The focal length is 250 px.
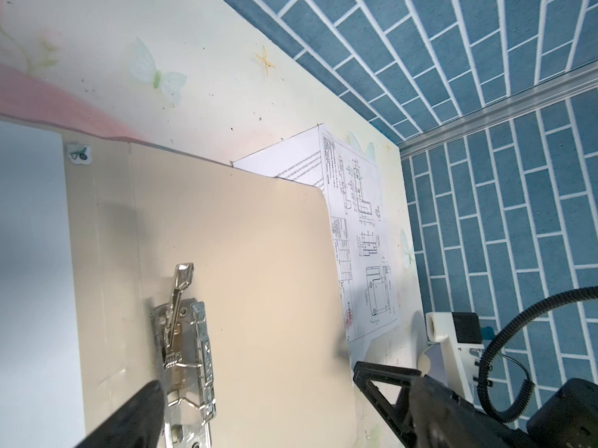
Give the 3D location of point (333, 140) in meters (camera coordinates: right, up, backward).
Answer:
(0.053, 0.122, -0.412)

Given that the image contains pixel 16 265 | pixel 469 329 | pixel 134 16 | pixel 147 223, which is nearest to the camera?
pixel 16 265

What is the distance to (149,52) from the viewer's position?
0.200 metres

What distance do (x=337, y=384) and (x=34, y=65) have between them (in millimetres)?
373

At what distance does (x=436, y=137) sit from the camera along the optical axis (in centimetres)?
65.6

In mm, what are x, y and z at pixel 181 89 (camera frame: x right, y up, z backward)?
(-101, 106, -215)

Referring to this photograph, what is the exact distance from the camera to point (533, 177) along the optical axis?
556mm

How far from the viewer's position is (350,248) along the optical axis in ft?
1.286

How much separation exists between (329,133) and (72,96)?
0.318 m

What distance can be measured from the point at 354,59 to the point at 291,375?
0.428m

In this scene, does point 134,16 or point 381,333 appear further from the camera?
point 381,333

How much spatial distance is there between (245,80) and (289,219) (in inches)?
5.91

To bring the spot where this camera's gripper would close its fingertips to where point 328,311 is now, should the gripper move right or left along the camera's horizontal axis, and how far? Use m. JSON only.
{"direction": "right", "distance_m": 0.043}

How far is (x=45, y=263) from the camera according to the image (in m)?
0.126

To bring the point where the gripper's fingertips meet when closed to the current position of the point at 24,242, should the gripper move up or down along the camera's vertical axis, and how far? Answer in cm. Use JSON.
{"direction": "up", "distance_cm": 4.9}

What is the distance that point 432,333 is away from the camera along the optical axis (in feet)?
0.876

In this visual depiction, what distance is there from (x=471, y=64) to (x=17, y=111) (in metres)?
0.583

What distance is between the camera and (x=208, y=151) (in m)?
0.223

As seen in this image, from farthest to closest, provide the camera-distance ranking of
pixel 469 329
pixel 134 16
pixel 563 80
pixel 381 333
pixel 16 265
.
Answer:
pixel 563 80, pixel 381 333, pixel 469 329, pixel 134 16, pixel 16 265

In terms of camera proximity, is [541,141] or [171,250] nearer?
[171,250]

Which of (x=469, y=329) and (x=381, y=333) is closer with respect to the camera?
(x=469, y=329)

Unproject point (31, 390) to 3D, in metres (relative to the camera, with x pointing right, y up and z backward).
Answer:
(-0.133, -0.077, -0.111)

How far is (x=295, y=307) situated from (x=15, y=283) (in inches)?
8.44

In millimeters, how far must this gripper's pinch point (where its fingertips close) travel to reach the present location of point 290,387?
182

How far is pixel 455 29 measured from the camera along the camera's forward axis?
38.7 cm

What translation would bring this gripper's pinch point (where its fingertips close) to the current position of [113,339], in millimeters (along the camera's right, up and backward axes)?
(-106, -7, -51)

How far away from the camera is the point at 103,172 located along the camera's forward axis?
156mm
